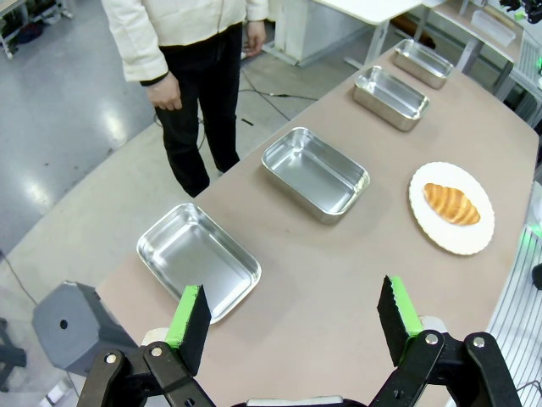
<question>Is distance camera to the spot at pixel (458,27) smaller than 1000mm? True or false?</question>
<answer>False</answer>
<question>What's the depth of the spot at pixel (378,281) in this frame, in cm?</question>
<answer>50.5cm</answer>
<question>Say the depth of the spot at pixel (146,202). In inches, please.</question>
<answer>62.4in</answer>
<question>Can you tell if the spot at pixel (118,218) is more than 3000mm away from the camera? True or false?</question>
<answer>False</answer>
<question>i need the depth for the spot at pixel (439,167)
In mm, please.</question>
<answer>621mm</answer>
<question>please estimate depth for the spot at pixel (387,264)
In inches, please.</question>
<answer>20.6in</answer>
